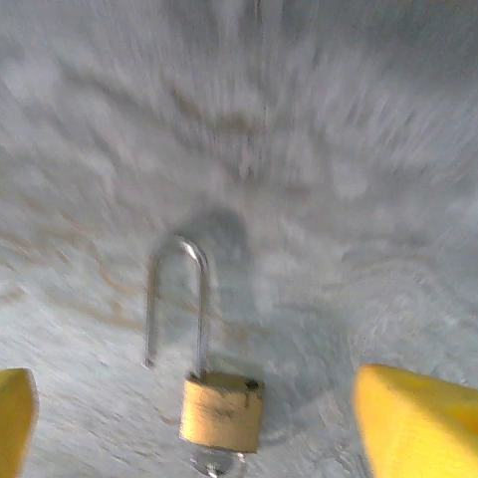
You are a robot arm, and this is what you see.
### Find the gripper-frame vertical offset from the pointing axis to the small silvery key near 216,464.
The up/down offset of the small silvery key near 216,464 from the tool axis, in the tool frame, is 85 mm down.

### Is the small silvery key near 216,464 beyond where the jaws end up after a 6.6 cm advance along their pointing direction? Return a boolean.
False

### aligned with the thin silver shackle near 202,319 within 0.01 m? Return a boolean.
False

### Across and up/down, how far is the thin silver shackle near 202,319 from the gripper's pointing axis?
It's 4 mm right and 23 mm down in the gripper's frame.

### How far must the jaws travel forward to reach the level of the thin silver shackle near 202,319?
Around 57 mm forward.

